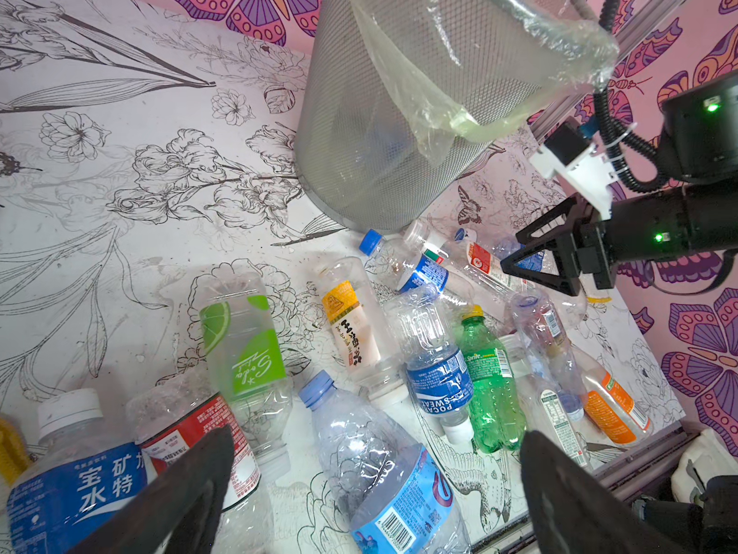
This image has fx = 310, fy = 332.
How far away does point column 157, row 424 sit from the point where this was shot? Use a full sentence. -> The distance from the camera to point column 157, row 424 is 204 mm.
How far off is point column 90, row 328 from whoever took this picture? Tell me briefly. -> The depth of point column 90, row 328 is 271 mm.
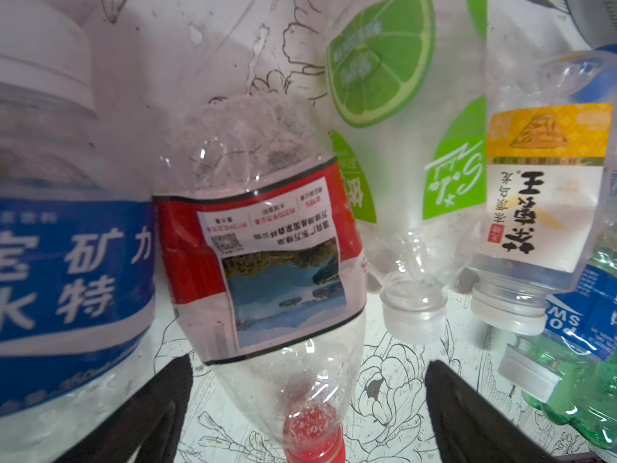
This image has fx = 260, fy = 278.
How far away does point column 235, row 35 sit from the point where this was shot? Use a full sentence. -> The distance from the camera to point column 235, row 35 is 118 mm.
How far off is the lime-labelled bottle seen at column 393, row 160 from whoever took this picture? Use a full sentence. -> The depth of the lime-labelled bottle seen at column 393, row 160 is 92 mm.
